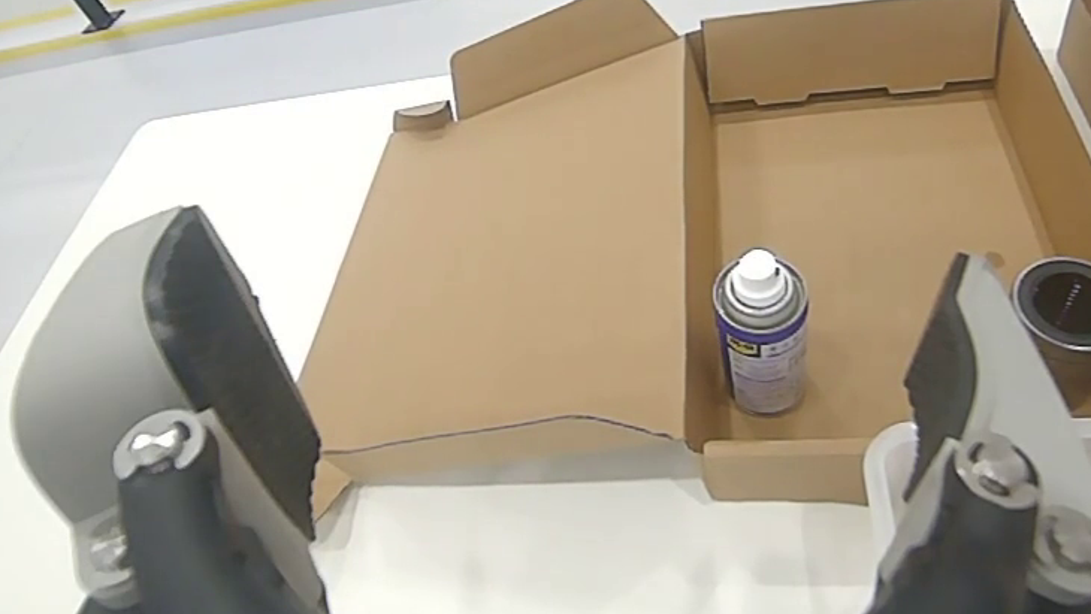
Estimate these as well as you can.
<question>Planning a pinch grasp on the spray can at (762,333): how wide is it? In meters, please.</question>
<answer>About 0.043m</answer>
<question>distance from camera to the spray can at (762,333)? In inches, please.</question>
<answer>About 12.8in</answer>
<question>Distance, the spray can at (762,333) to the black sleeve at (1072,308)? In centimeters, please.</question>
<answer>About 15.0cm</answer>
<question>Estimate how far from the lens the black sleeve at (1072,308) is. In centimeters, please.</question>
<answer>About 33.2cm</answer>
